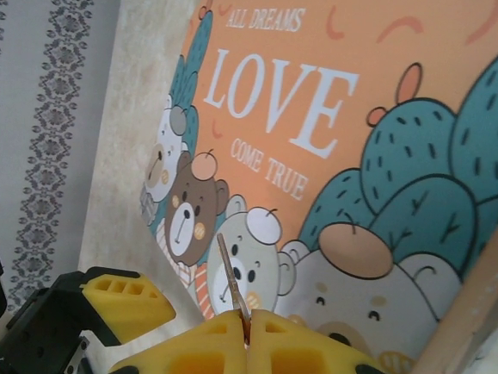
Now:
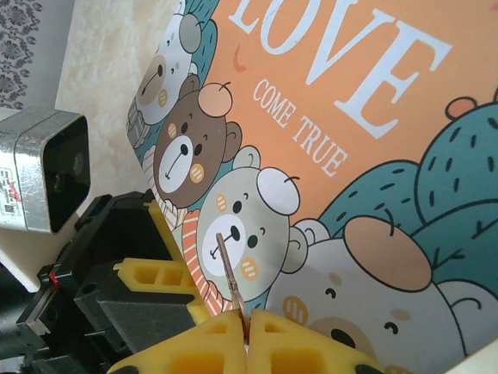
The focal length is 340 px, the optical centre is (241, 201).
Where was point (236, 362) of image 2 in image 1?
on the gripper
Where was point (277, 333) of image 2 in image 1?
on the gripper
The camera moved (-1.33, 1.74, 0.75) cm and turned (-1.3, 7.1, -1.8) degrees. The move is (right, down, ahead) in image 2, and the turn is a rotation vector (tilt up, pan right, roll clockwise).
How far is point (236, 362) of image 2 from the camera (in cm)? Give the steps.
Match in image 1: it moves with the camera, so can't triangulate
Estimated depth ~ 6.5 cm
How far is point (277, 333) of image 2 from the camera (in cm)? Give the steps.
Match in image 1: it moves with the camera, so can't triangulate
Estimated depth ~ 7.6 cm
